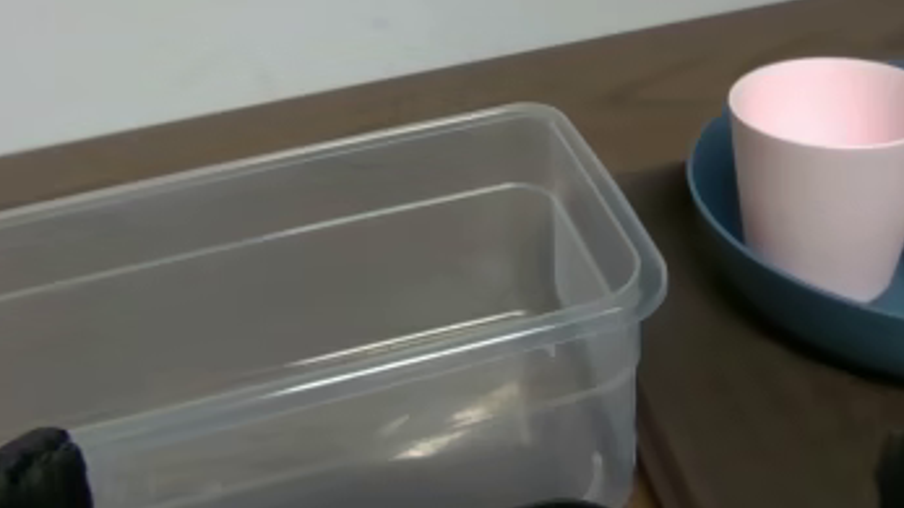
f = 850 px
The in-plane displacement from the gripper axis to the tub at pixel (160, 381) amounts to 13.4 cm to the left and 16.5 cm down.
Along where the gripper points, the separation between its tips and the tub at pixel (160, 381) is 21.0 cm.
